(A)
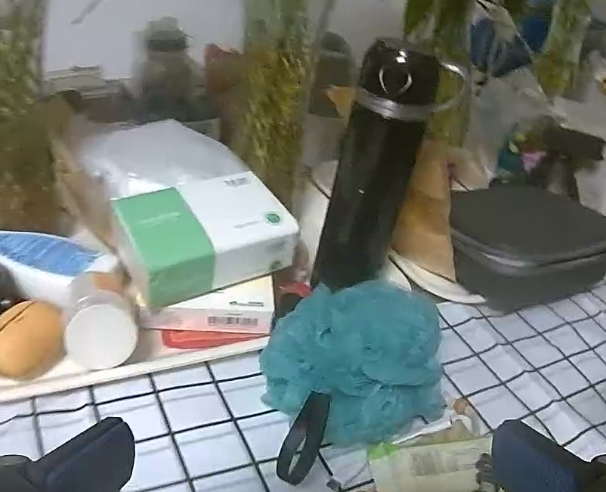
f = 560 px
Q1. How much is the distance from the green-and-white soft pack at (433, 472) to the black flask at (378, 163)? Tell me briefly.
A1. roughly 23.9 cm

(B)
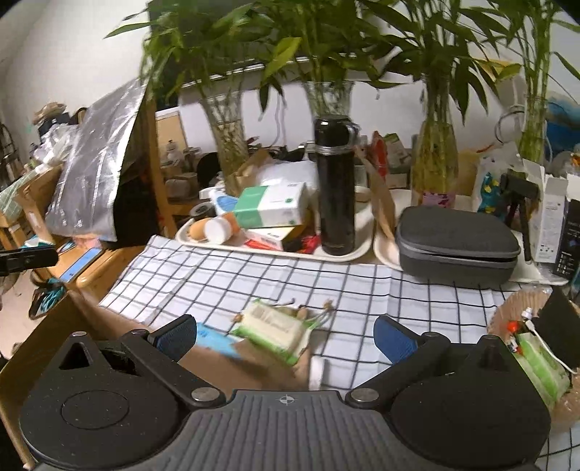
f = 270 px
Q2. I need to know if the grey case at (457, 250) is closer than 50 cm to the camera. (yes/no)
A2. Yes

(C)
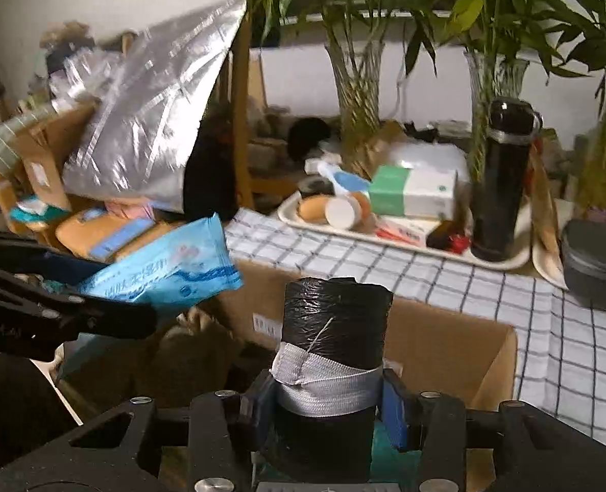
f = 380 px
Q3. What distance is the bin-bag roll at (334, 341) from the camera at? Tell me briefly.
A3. The camera is 12.4 cm from the bin-bag roll at (334, 341).

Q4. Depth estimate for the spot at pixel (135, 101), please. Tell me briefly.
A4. 85.7 cm.

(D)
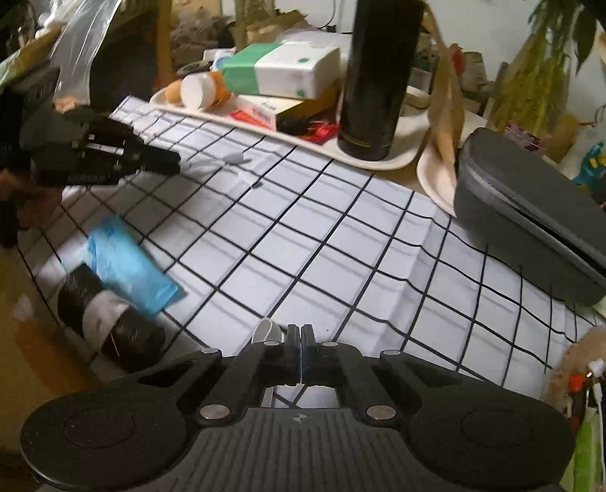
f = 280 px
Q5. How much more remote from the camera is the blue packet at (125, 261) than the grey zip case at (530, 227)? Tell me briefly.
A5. by 3.7 cm

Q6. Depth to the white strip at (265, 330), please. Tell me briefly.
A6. It's about 18.9 cm away.

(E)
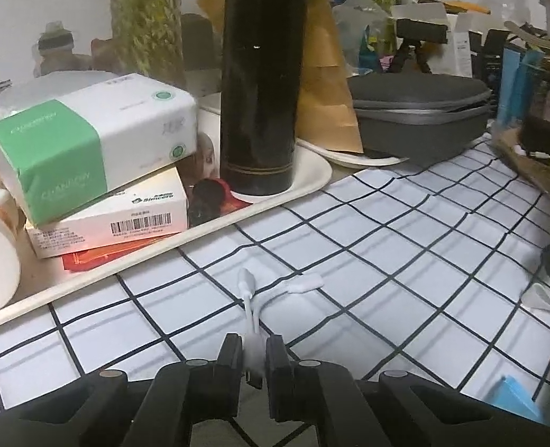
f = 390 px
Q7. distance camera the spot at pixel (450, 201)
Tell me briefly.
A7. Close to 33.9 cm.

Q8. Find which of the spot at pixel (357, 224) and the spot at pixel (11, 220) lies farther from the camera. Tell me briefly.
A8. My answer is the spot at pixel (357, 224).

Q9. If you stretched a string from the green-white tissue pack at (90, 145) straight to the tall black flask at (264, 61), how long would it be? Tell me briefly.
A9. Somewhere around 14.0 cm.

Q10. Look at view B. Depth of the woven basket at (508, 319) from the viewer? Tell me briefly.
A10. Maybe 28.6 cm.

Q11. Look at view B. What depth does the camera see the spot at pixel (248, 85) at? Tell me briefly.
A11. Estimated at 100.6 cm.

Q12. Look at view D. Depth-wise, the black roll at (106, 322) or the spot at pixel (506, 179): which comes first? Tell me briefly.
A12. The closer one is the black roll at (106, 322).

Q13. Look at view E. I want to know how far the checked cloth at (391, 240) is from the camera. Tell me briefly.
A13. Depth: 28.2 cm.

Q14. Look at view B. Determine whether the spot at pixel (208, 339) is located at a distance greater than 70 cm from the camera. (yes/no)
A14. No

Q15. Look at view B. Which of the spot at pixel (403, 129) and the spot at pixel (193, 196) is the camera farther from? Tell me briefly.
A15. The spot at pixel (193, 196) is more distant.

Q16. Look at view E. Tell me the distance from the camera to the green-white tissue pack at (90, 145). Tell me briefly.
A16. Roughly 21.2 cm from the viewpoint.

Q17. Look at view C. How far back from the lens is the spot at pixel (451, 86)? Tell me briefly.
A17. 105.7 cm from the camera.

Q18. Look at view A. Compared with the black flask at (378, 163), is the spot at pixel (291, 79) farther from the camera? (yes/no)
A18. Yes

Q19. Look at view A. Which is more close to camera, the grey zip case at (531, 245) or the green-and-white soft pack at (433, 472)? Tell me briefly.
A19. The green-and-white soft pack is closer to the camera.

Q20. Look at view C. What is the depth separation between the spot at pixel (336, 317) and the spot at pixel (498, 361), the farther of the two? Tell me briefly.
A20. My estimate is 7.7 cm.

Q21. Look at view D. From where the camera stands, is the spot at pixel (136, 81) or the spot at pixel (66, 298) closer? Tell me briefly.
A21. That's the spot at pixel (66, 298).

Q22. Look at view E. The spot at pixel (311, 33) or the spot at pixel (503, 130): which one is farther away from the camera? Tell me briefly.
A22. The spot at pixel (503, 130), I'd say.

